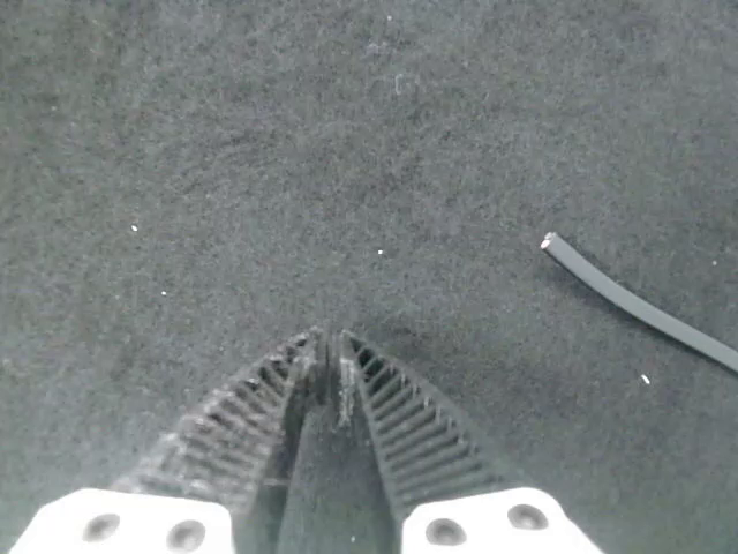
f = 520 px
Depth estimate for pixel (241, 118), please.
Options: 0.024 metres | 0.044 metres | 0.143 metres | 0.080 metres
0.143 metres
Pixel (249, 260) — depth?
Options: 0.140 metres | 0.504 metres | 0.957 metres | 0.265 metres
0.140 metres
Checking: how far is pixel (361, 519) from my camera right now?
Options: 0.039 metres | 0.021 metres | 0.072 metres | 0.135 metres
0.135 metres
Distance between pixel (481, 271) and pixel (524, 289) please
0.012 metres.
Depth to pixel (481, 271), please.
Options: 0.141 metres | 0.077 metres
0.141 metres
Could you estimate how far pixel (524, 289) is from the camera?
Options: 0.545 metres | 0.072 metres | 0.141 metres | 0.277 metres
0.141 metres
